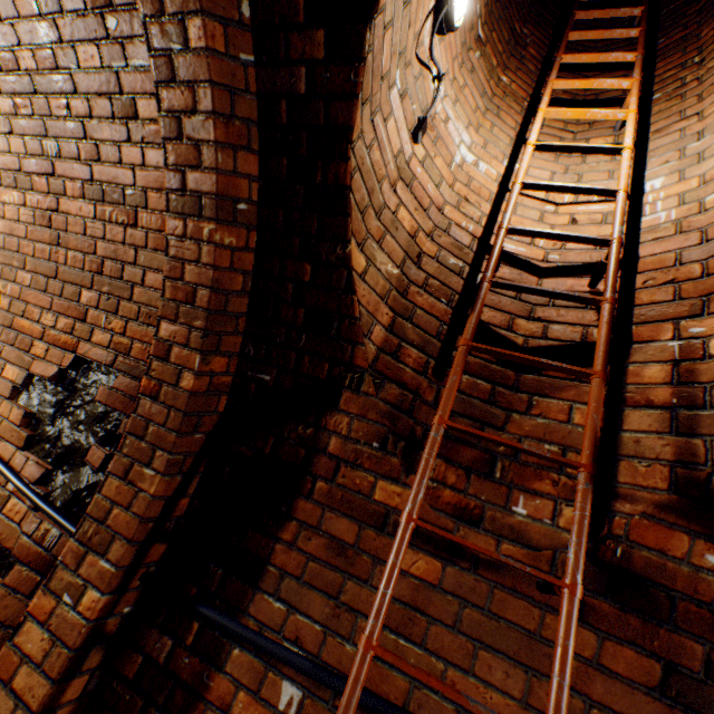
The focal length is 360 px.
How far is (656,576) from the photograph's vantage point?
3.45 ft

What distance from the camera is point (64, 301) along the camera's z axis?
6.70 feet

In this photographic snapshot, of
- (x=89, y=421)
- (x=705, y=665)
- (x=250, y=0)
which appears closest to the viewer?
(x=705, y=665)

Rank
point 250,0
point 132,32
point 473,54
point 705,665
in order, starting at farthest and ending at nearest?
1. point 473,54
2. point 132,32
3. point 250,0
4. point 705,665

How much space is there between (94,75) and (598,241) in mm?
2291

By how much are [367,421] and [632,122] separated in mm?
1947

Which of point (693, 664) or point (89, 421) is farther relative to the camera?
point (89, 421)

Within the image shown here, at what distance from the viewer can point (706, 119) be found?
176cm

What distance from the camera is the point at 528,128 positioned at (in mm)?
2289

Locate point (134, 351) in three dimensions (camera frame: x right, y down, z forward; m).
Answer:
(-1.14, -0.03, 1.83)

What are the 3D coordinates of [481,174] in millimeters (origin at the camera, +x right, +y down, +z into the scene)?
(694, -1018, 1992)

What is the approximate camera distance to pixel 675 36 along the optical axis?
2.35 m

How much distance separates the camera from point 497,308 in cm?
166

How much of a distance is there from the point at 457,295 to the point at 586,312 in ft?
1.80

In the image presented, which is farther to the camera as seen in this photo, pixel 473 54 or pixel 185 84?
pixel 473 54

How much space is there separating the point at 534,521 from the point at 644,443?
1.43 feet

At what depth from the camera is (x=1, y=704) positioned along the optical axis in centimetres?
118

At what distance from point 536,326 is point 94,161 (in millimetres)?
2295

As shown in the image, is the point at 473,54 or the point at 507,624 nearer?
the point at 507,624

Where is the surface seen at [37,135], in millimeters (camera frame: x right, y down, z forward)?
(-1706, -1182, 1905)

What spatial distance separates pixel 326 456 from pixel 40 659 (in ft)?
3.84

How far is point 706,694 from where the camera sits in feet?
3.21

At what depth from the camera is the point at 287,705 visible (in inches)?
47.3
